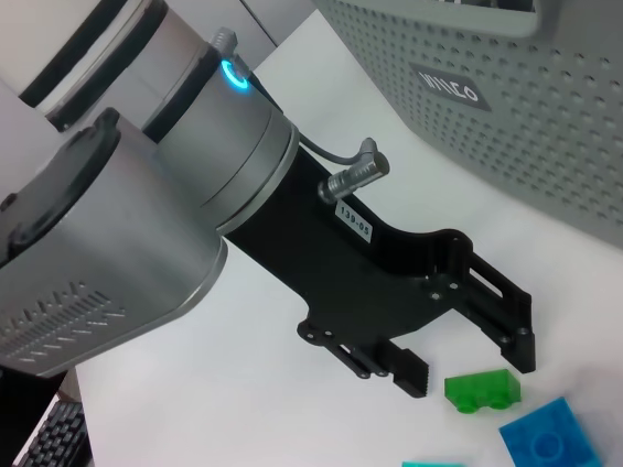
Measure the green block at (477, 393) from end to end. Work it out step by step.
Physical size ≈ 3.3 cm
Opposite edges: (446, 398), (519, 387)
Size in the image = √((519 − 446)² + (398 − 387)²) = 74 px
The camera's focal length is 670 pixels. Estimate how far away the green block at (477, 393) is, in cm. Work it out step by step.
Distance from the camera = focal length × physical size ÷ size in the image = 670 × 3.3 ÷ 74 = 29.9 cm
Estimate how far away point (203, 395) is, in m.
0.447
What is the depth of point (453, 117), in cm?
34.7
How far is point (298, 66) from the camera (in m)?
0.675
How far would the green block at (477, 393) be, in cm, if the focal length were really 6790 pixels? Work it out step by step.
Distance from the camera = focal length × physical size ÷ size in the image = 6790 × 3.3 ÷ 74 = 302.8 cm
